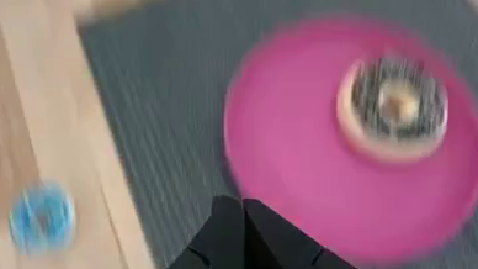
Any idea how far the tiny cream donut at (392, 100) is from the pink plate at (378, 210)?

83 mm

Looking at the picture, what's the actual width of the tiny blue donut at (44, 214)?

46 mm

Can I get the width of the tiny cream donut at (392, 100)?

80 mm

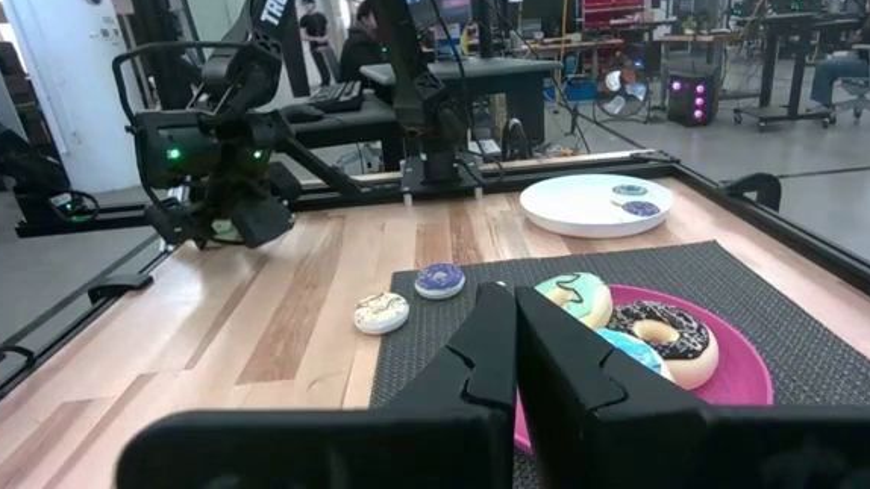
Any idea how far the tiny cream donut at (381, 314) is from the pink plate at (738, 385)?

274 mm

